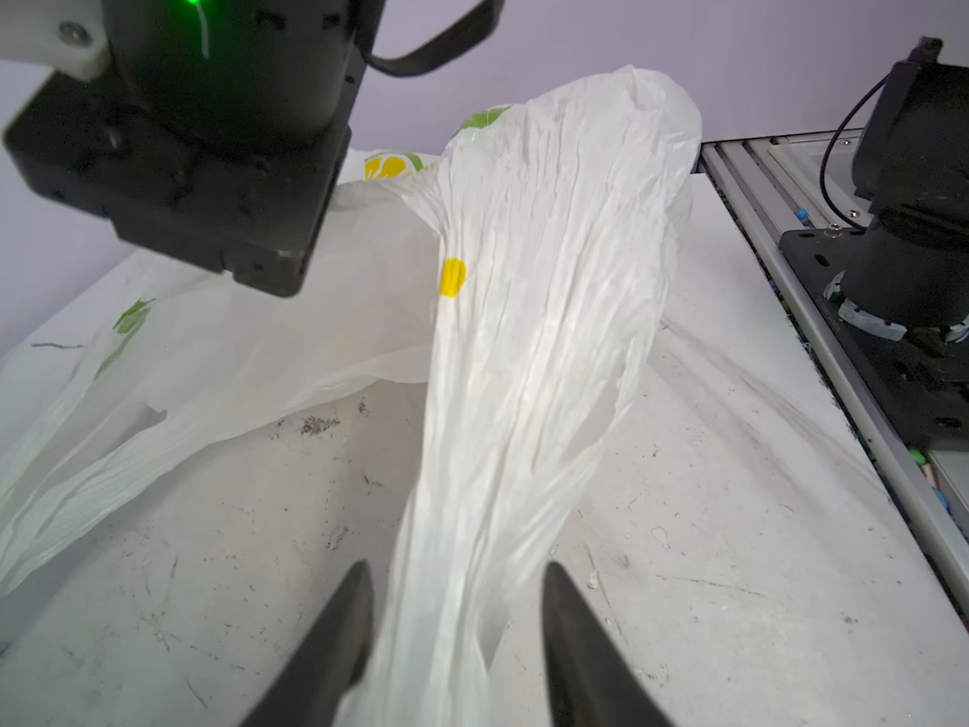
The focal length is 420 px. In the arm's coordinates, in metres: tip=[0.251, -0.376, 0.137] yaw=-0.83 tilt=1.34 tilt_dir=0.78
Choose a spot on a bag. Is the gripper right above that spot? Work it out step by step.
Bag: pixel (533, 305)
Going straight down, the gripper lands at: (504, 719)
Gap right in the picture ≈ 0.027 m
Gap up in the picture ≈ 0.061 m
Picture right, in the arm's axes = (cos(yaw), sin(yaw)) = (cos(-0.83), sin(-0.83)) = (0.675, -0.738)
Picture up, in the arm's axes = (-sin(yaw), cos(yaw)) = (0.738, 0.675)
Move = gap right × picture right + gap up × picture up = 0.027 × (0.675, -0.738) + 0.061 × (0.738, 0.675) = (0.063, 0.021) m
Target = tip + move = (0.251, -0.376) + (0.063, 0.021) = (0.314, -0.355) m
Distance to move = √(0.063² + 0.021²) = 0.066 m
Lined up (within 0.02 m)? 0.066 ≥ 0.02, so no
